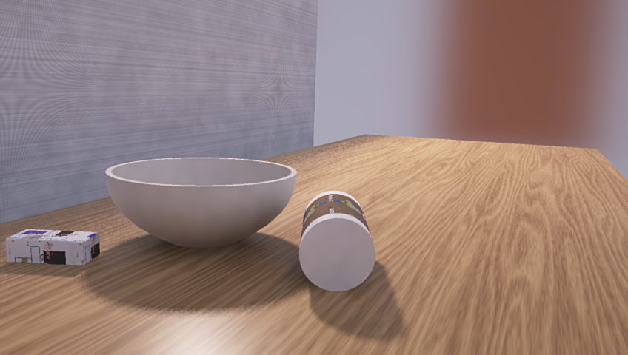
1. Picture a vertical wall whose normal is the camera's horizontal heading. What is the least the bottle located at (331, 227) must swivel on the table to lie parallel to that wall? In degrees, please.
89°
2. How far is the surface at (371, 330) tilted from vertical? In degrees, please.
90°
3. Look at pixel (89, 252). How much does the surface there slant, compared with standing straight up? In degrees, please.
0°
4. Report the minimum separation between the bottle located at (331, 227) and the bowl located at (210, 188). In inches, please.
0.7 inches
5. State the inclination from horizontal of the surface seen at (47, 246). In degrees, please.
90°
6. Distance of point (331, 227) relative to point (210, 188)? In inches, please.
4.2 inches
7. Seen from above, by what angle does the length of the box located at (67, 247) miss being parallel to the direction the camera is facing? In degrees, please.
87°
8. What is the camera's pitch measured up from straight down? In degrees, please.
81°
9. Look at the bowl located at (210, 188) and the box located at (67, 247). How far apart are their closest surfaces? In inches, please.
1.0 inches
